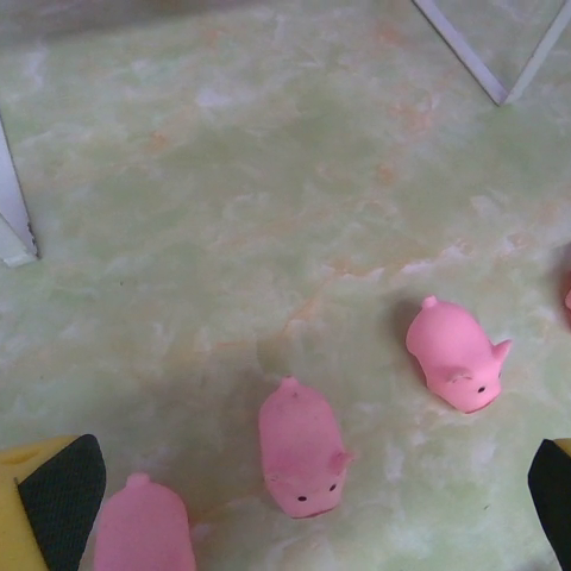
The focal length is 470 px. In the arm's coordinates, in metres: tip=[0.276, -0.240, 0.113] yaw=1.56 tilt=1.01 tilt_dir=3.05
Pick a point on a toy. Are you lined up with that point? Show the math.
Toy: pixel (457, 356)
Where the gripper would land if lowered straight down: (290, 473)
Offset right in the image ~ 0.065 m
Offset up in the image ~ 0.046 m
Image right, in the arm's axes = (cos(yaw), sin(yaw)) = (cos(1.56), sin(1.56)) = (0.011, 1.000)
Image up, in the arm's axes = (-sin(yaw), cos(yaw)) = (-1.000, 0.011)
Move = offset right * image right + offset up * image up = 0.065 * (0.011, 1.000) + 0.046 * (-1.000, 0.011) = (-0.045, 0.066) m
Goal = tip + move = (0.276, -0.240) + (-0.045, 0.066) = (0.231, -0.174) m
Length of the move = sqrt((-0.045)**2 + 0.066**2) = 0.080 m
Lined up (within 0.02 m)? 0.080 >= 0.02, so no
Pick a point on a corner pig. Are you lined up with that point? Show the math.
Corner pig: pixel (306, 458)
Where the gripper would land if lowered straight down: (290, 473)
Offset right in the image ~ 0.005 m
Offset up in the image ~ 0.005 m
Image right, in the arm's axes = (cos(yaw), sin(yaw)) = (cos(1.56), sin(1.56)) = (0.011, 1.000)
Image up, in the arm's axes = (-sin(yaw), cos(yaw)) = (-1.000, 0.011)
Move = offset right * image right + offset up * image up = 0.005 * (0.011, 1.000) + 0.005 * (-1.000, 0.011) = (-0.005, 0.005) m
Goal = tip + move = (0.276, -0.240) + (-0.005, 0.005) = (0.271, -0.235) m
Length of the move = sqrt((-0.005)**2 + 0.005**2) = 0.007 m
Lined up (within 0.02 m)? 0.007 < 0.02, so yes
